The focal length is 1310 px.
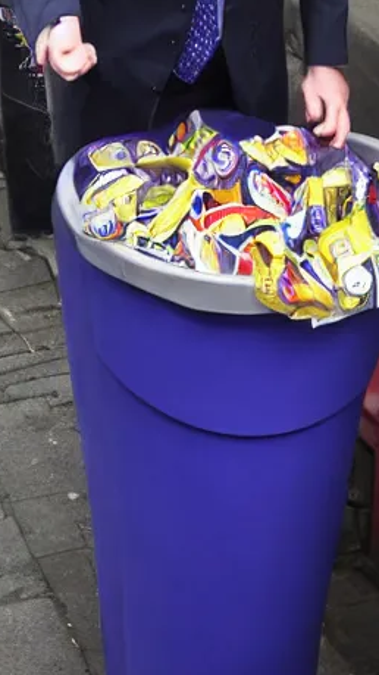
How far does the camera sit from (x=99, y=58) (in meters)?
2.39

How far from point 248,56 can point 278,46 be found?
101 millimetres

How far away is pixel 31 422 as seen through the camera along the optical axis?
3734 millimetres

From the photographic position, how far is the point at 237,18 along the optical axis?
90.8 inches

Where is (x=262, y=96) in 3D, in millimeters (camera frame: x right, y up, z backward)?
(139, 457, -2451)

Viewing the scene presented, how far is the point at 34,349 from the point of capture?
4033mm

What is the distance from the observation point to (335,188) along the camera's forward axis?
6.34ft

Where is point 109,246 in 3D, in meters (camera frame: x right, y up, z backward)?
(-0.11, 0.13, -1.84)

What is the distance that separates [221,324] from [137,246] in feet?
0.57

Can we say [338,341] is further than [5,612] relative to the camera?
No

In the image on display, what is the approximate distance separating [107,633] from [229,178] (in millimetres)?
983

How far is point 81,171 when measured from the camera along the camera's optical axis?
2112 millimetres

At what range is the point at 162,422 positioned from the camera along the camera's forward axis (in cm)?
197

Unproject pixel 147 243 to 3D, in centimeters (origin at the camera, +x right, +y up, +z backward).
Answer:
(-6, 14, -187)

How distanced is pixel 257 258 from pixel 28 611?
5.45 ft

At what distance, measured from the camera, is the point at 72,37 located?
2016 millimetres

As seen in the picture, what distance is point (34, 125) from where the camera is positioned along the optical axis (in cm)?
426

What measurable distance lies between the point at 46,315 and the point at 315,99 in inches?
83.7

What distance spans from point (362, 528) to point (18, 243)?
1.75 meters
